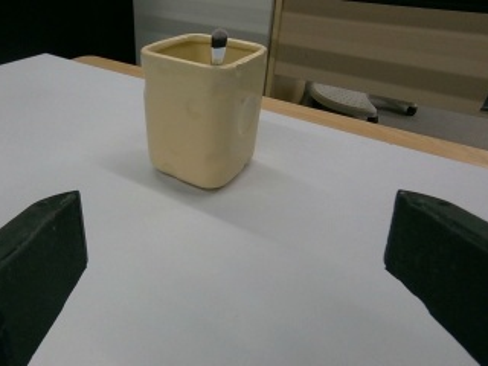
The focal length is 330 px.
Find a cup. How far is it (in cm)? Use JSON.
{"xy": [203, 112], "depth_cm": 24.0}
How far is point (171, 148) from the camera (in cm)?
27.6
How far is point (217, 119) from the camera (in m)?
0.24
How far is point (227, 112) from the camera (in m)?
0.24
